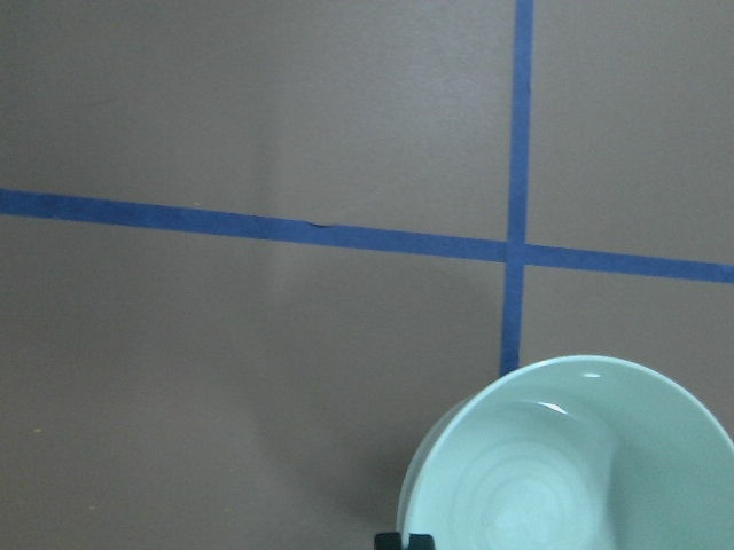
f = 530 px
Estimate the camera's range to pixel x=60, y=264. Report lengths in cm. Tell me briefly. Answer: About 21.2 cm from the camera.
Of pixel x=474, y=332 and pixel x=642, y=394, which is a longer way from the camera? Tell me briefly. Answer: It's pixel x=474, y=332.
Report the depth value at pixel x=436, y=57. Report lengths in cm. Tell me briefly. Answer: Pixel x=436, y=57 sits about 25.4 cm away.
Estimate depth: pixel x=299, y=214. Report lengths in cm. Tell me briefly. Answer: I'd estimate 23.5 cm.
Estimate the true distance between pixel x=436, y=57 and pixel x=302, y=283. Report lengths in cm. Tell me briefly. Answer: Approximately 12.5 cm.
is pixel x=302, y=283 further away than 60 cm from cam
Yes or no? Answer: No.
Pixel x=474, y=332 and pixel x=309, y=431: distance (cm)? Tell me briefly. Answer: Best guess: 8.8 cm.
